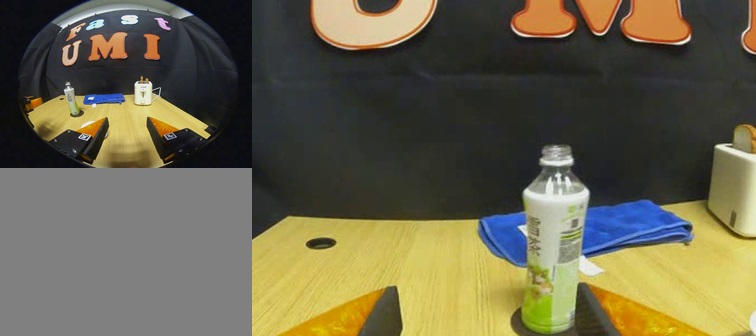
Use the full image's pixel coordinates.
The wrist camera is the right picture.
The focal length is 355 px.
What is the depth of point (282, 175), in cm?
74.3
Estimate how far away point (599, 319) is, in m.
0.113
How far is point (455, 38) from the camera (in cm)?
68.5
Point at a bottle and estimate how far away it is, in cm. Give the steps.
Position in the image: (554, 246)
Edge pixels: (526, 239), (583, 240)
Apparent span = √((583 - 526)² + (240 - 239)²) = 57 px
Physical span ≈ 5.5 cm
Distance = focal length × physical span / apparent span = 355 × 5.5 / 57 = 34.3 cm
